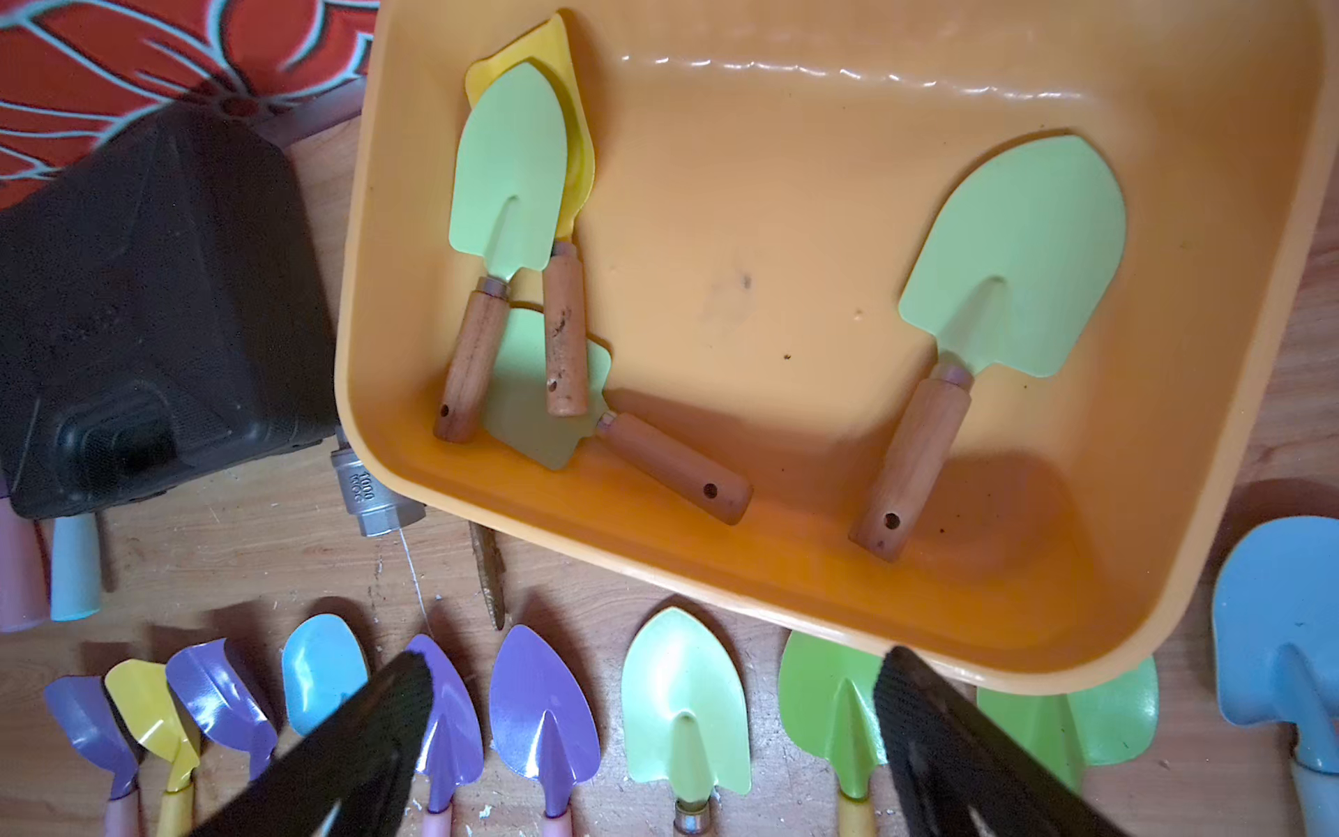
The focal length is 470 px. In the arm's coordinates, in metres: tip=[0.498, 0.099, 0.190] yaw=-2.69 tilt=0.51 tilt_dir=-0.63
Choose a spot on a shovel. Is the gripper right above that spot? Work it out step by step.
Shovel: at (1020, 254)
Where the gripper would land: (728, 517)
Error right in the picture: about 0.129 m
Error up in the picture: about 0.115 m
Picture right, in the arm's axes = (cos(yaw), sin(yaw)) = (cos(-2.69), sin(-2.69)) = (-0.900, -0.436)
Picture up, in the arm's axes = (-sin(yaw), cos(yaw)) = (0.436, -0.900)
Move = error right * picture right + error up * picture up = 0.129 * (-0.900, -0.436) + 0.115 * (0.436, -0.900) = (-0.066, -0.160) m
Goal = tip + move = (0.498, 0.099) + (-0.066, -0.160) = (0.432, -0.061) m
Distance to move = sqrt((-0.066)^2 + (-0.160)^2) = 0.173 m
Lined up (within 0.02 m)? 0.173 >= 0.02, so no
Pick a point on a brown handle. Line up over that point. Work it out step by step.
Brown handle: at (681, 469)
Where the gripper would land: (728, 517)
Error right in the picture: about -0.024 m
Error up in the picture: about 0.019 m
Picture right, in the arm's axes = (cos(yaw), sin(yaw)) = (cos(-2.69), sin(-2.69)) = (-0.900, -0.436)
Picture up, in the arm's axes = (-sin(yaw), cos(yaw)) = (0.436, -0.900)
Move = error right * picture right + error up * picture up = -0.024 * (-0.900, -0.436) + 0.019 * (0.436, -0.900) = (0.030, -0.007) m
Goal = tip + move = (0.498, 0.099) + (0.030, -0.007) = (0.528, 0.092) m
Distance to move = sqrt(0.030^2 + (-0.007)^2) = 0.031 m
Lined up before moving (within 0.02 m)? 0.031 >= 0.02, so no
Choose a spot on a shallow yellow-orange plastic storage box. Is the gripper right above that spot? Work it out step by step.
Shallow yellow-orange plastic storage box: at (792, 126)
Where the gripper would land: (728, 517)
Error right in the picture: about 0.028 m
Error up in the picture: about 0.181 m
Picture right, in the arm's axes = (cos(yaw), sin(yaw)) = (cos(-2.69), sin(-2.69)) = (-0.900, -0.436)
Picture up, in the arm's axes = (-sin(yaw), cos(yaw)) = (0.436, -0.900)
Move = error right * picture right + error up * picture up = 0.028 * (-0.900, -0.436) + 0.181 * (0.436, -0.900) = (0.054, -0.175) m
Goal = tip + move = (0.498, 0.099) + (0.054, -0.175) = (0.552, -0.076) m
Distance to move = sqrt(0.054^2 + (-0.175)^2) = 0.183 m
Lined up (within 0.02 m)? 0.183 >= 0.02, so no
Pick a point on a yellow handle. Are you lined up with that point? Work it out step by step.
Yellow handle: at (853, 809)
Where the gripper would land: (728, 517)
Error right in the picture: about 0.062 m
Error up in the picture: about -0.140 m
Picture right, in the arm's axes = (cos(yaw), sin(yaw)) = (cos(-2.69), sin(-2.69)) = (-0.900, -0.436)
Picture up, in the arm's axes = (-sin(yaw), cos(yaw)) = (0.436, -0.900)
Move = error right * picture right + error up * picture up = 0.062 * (-0.900, -0.436) + (-0.140) * (0.436, -0.900) = (-0.117, 0.099) m
Goal = tip + move = (0.498, 0.099) + (-0.117, 0.099) = (0.381, 0.198) m
Distance to move = sqrt((-0.117)^2 + 0.099^2) = 0.153 m
Lined up (within 0.02 m)? 0.153 >= 0.02, so no
